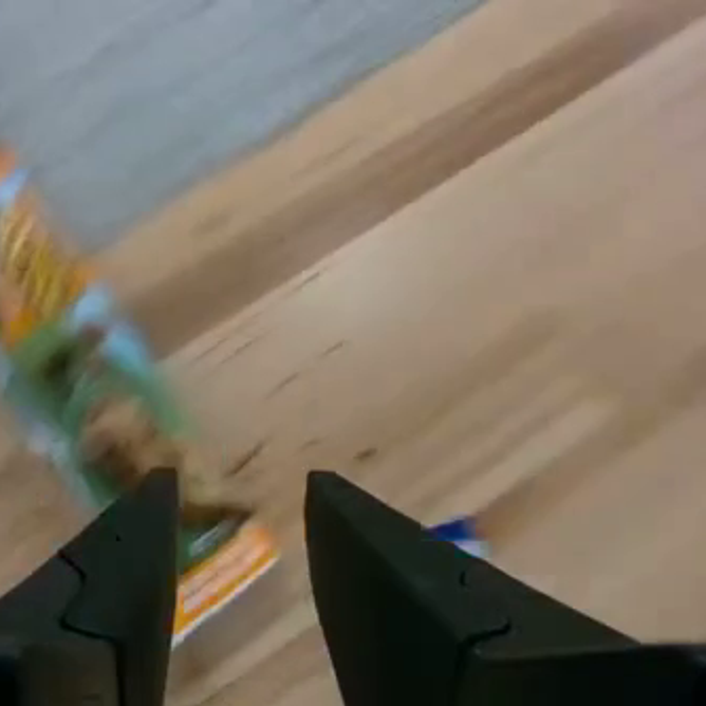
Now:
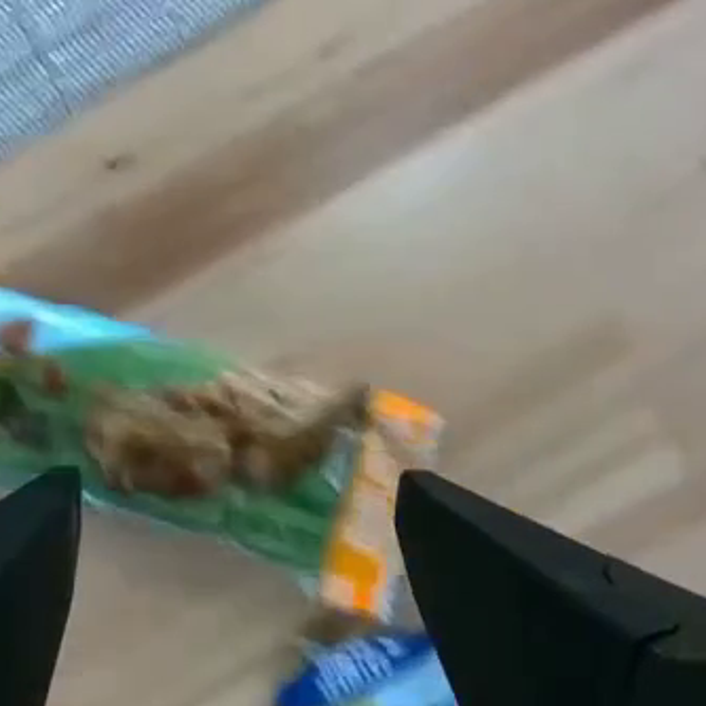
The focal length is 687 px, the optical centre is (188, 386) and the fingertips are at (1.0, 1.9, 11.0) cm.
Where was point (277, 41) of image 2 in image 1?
[312, 142]
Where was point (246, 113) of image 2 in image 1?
[291, 190]
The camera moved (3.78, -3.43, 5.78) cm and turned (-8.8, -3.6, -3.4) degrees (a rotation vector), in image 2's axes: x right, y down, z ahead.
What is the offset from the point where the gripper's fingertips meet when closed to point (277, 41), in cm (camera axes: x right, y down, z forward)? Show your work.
In image 1: (312, 142)
Lens distortion: small
With the camera's turn undone = (312, 142) rotated by (8.8, 3.6, 3.4) degrees = (387, 21)
Shift in x = 387 - 277 = 110 px
Pixels from centre = 387 - 188 = 199 px
Depth = (focal length * move right - pixels from centre * move ahead) / shift = (687 * 3.78 - 199 * 5.78) / 110 = (2596.86 - 1150.22) / 110 = 1446.64 / 110 = 13.2 cm
Right of the camera = (x - centre x) * depth / focal length = (277 - 188) * 13.2 / 687 = 1.7 cm
Down from the camera = (y - centre y) * depth / focal length = (41 - 386) * 13.2 / 687 = -6.6 cm
Offset = (right, down, depth) - fingertips = (1.7, -6.6, 13.2) - (1.0, 1.9, 11.0) = (0.7, -8.5, 2.2) cm
Between the fingers? no
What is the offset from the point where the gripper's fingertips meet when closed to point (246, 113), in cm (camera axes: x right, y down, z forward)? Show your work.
In image 1: (291, 190)
Lens distortion: small
With the camera's turn undone = (291, 190) rotated by (8.8, 3.6, 3.4) degrees = (359, 75)
Shift in x = 359 - 246 = 113 px
Pixels from centre = 359 - 188 = 171 px
Depth = (focal length * move right - pixels from centre * move ahead) / shift = (687 * 3.78 - 171 * 5.78) / 113 = (2596.86 - 988.38) / 113 = 1608.48 / 113 = 14.2 cm
Right of the camera = (x - centre x) * depth / focal length = (246 - 188) * 14.2 / 687 = 1.2 cm
Down from the camera = (y - centre y) * depth / focal length = (113 - 386) * 14.2 / 687 = -5.6 cm
Offset = (right, down, depth) - fingertips = (1.2, -5.6, 14.2) - (1.0, 1.9, 11.0) = (0.2, -7.5, 3.2) cm
Between the fingers? no
